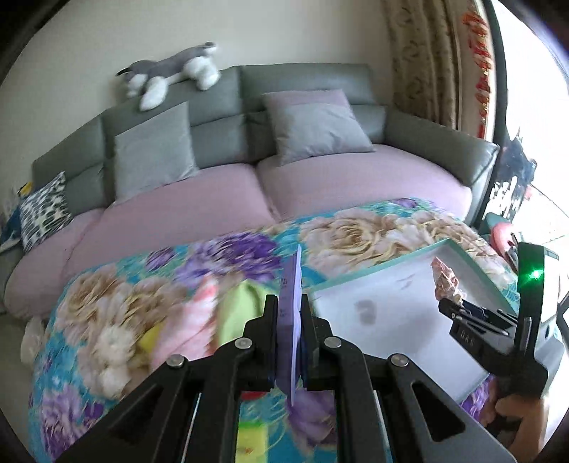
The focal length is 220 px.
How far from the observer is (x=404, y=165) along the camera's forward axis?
2.252 ft

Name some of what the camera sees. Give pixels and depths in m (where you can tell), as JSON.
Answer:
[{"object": "plush dog", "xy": [171, 71]}, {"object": "sofa", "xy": [302, 82], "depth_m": 0.876}, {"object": "thin purple packet", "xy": [292, 321], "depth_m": 0.090}, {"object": "tabletop", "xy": [356, 228], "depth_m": 0.434}]

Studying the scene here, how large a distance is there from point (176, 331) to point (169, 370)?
0.585ft

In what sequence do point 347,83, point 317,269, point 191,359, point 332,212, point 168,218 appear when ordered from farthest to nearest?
point 347,83 → point 168,218 → point 332,212 → point 317,269 → point 191,359

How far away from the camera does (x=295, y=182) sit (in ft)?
2.13

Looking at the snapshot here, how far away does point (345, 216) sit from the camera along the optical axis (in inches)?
18.59

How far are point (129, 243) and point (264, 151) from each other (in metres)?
0.71

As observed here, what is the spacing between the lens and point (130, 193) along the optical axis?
0.70m

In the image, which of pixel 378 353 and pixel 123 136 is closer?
pixel 378 353

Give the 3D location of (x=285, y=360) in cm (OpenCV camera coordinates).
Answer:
(0.1, 4.7, 8.0)

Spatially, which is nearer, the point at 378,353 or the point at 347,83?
the point at 378,353

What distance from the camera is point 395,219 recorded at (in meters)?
0.44

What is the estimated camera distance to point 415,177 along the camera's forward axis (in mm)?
621

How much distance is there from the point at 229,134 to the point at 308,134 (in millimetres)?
375

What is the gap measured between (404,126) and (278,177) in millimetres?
777

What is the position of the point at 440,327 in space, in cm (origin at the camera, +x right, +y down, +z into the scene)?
(22.2, 11.7, 23.5)

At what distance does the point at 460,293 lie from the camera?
195mm

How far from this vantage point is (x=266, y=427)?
0.594 ft
